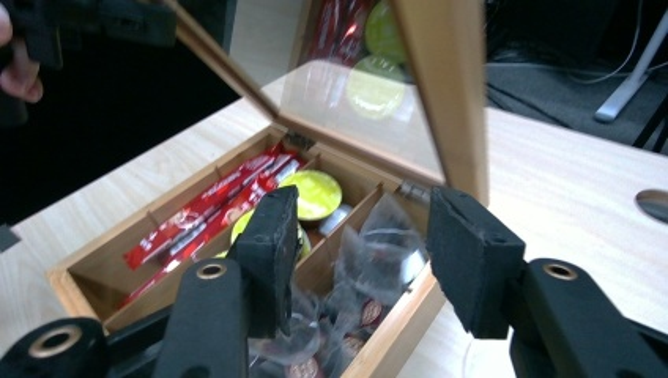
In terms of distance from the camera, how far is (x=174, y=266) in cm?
25.4

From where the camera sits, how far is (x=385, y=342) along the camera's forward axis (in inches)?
7.52

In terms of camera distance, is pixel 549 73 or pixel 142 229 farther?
pixel 549 73

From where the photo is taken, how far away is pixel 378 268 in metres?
0.23

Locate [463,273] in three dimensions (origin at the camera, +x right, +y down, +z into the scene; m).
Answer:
(0.030, 0.020, 0.079)

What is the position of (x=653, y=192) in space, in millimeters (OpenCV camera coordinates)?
(324, 5, 345)

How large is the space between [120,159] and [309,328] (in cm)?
95.0

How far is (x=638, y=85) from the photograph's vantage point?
1562 mm

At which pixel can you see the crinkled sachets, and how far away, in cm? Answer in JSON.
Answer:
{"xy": [358, 276], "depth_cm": 23.4}

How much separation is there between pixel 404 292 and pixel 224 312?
183 mm

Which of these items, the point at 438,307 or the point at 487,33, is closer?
the point at 438,307

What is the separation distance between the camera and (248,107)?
1.779 ft

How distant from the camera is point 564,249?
12.08 inches

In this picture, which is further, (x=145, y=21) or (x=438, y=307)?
(x=438, y=307)

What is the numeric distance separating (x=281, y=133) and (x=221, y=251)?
14.1cm

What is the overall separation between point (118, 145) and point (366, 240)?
92.0 cm

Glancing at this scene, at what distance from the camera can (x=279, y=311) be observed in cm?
7.4

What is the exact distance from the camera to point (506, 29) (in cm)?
191.6
